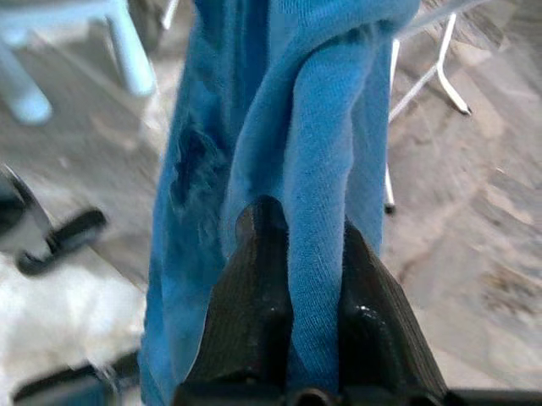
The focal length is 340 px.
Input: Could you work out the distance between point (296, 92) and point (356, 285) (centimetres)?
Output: 4.0 cm
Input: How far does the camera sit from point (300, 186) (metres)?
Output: 0.063 m
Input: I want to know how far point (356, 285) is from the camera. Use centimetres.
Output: 6.0 cm
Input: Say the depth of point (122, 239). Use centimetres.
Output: 78.8 cm
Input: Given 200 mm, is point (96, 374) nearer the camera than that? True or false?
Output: false
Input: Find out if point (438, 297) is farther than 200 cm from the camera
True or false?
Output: false
